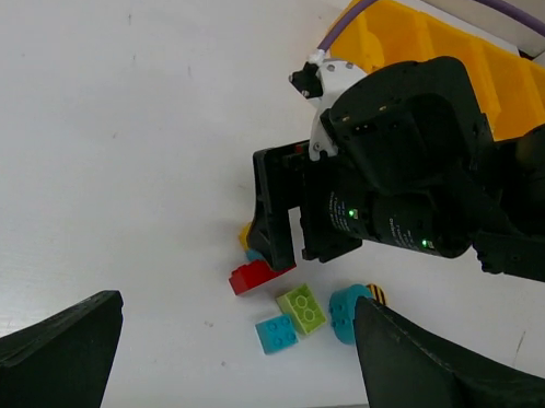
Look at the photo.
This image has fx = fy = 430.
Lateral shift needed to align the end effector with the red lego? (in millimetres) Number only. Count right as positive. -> 3
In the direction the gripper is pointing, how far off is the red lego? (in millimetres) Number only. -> 172
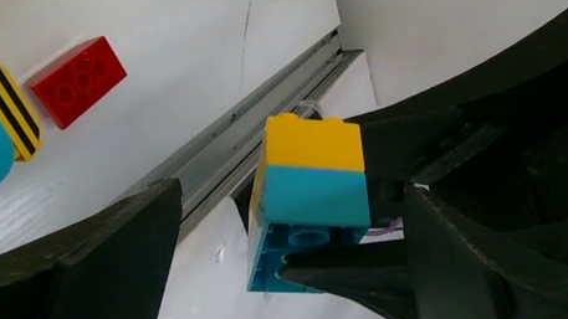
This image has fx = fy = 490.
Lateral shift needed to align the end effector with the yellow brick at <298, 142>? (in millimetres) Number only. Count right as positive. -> 3
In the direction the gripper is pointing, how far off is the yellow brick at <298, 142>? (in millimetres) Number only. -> 18
